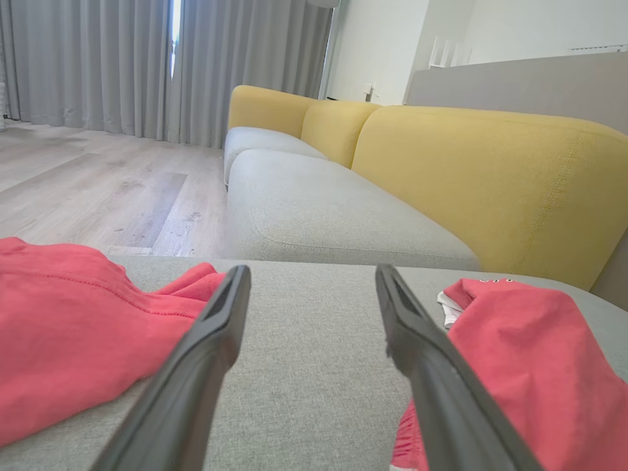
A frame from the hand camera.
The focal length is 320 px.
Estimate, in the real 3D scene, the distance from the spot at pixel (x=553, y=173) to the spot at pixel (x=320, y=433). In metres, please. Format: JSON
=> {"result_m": 0.75}
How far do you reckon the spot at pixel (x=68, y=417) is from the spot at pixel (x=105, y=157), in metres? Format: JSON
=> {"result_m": 2.51}
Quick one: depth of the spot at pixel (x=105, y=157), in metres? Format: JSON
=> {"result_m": 2.20}
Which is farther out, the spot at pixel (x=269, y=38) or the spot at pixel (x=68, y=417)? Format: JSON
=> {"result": "spot at pixel (x=269, y=38)"}
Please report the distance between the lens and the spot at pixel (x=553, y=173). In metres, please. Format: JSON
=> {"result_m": 0.68}
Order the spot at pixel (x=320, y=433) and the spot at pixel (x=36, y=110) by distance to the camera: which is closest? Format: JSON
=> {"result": "spot at pixel (x=320, y=433)"}
